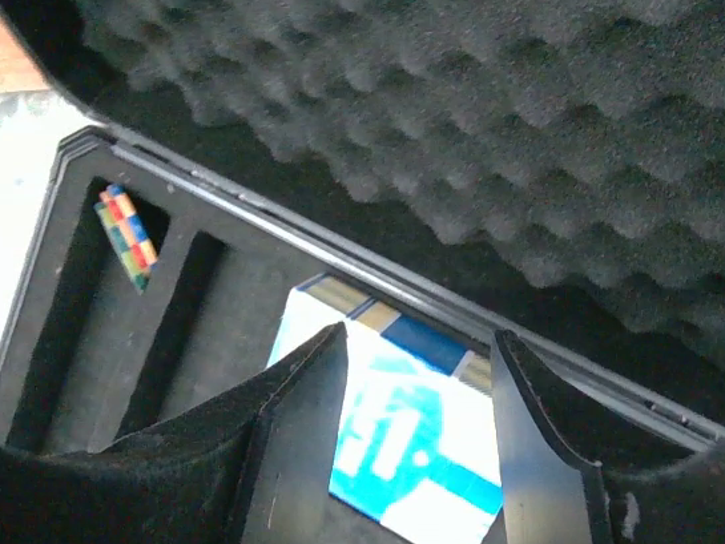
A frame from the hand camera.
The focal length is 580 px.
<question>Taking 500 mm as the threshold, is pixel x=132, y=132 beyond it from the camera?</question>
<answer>no</answer>
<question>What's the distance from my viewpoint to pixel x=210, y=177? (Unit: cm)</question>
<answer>Around 21.5 cm.</answer>
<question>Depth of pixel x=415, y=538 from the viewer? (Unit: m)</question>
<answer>0.194 m, roughly.</answer>
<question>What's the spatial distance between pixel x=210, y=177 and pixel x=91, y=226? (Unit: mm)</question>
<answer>Best guess: 68 mm.</answer>
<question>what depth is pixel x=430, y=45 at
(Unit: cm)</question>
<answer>Looks like 13.5 cm.</answer>
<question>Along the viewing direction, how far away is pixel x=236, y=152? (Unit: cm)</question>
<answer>Close to 21.3 cm.</answer>
